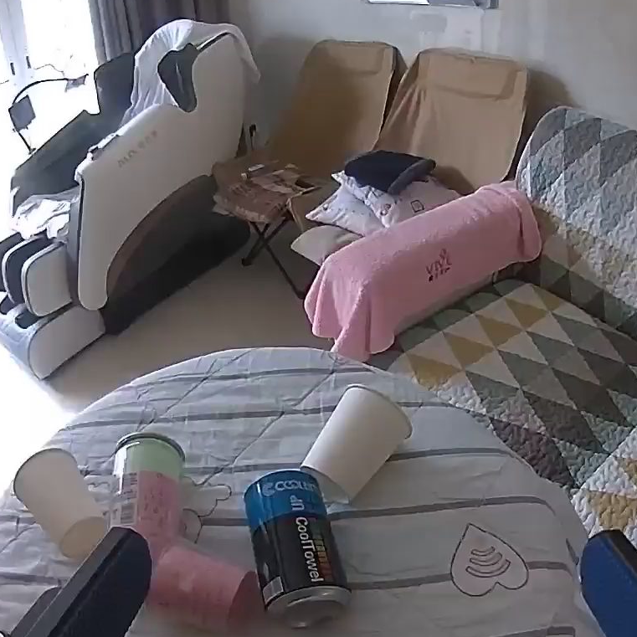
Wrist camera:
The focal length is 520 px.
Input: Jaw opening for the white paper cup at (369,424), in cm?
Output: That'd be about 6cm.
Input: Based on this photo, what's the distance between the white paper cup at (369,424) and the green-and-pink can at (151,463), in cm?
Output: Looks like 19cm.
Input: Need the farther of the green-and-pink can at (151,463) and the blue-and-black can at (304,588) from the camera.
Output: I'd go with the green-and-pink can.
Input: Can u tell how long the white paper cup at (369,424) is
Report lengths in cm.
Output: Roughly 9cm at its longest.
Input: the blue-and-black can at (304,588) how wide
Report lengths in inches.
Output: The blue-and-black can at (304,588): about 2in.
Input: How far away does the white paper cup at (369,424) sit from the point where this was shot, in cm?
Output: The camera is 44cm from the white paper cup at (369,424).
